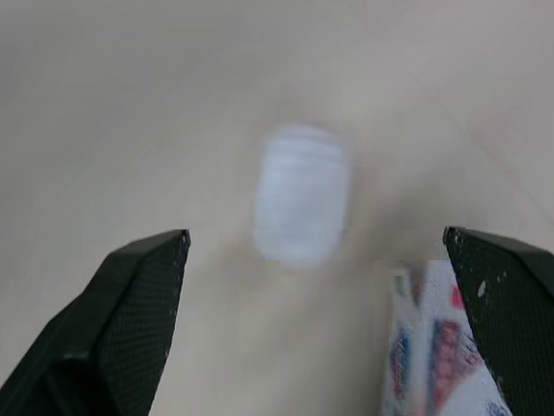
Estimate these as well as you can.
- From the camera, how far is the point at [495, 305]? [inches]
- approx. 3.0 inches
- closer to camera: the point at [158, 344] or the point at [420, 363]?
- the point at [158, 344]
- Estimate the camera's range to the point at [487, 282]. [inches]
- approx. 3.2 inches
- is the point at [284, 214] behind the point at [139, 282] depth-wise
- yes
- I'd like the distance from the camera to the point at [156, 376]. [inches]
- approx. 3.0 inches
